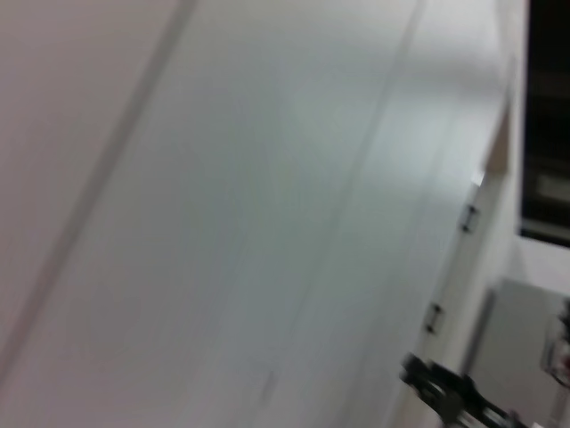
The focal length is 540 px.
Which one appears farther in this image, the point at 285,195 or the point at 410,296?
the point at 410,296

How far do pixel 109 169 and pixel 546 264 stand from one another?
201.0cm

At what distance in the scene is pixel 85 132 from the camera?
1.038 feet

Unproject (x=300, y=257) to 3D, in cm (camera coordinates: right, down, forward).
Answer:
(2.4, 4.5, 60.0)

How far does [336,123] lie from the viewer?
0.577 metres

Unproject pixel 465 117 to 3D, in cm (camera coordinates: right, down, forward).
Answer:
(34.7, -18.5, 101.8)

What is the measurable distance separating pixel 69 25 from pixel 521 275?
80.12 inches

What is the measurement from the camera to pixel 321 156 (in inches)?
22.39

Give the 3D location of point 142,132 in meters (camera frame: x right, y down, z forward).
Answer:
(-0.088, -0.054, 0.352)

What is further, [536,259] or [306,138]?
[536,259]

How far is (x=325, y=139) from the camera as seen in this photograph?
0.568 metres

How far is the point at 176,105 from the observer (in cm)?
36.9

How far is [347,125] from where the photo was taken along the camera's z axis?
1.973 ft

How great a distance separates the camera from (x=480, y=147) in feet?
3.903

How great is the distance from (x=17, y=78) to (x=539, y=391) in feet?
6.375

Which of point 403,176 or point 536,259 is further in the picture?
point 536,259

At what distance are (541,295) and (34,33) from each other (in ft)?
6.629

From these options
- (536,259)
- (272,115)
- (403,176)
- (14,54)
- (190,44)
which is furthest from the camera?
(536,259)

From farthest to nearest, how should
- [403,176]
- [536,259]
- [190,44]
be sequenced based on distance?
[536,259] > [403,176] > [190,44]

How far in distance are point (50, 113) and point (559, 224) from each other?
8.035 feet

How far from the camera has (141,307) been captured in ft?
1.318

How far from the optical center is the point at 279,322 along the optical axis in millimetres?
612

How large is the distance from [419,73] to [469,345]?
1.466 metres
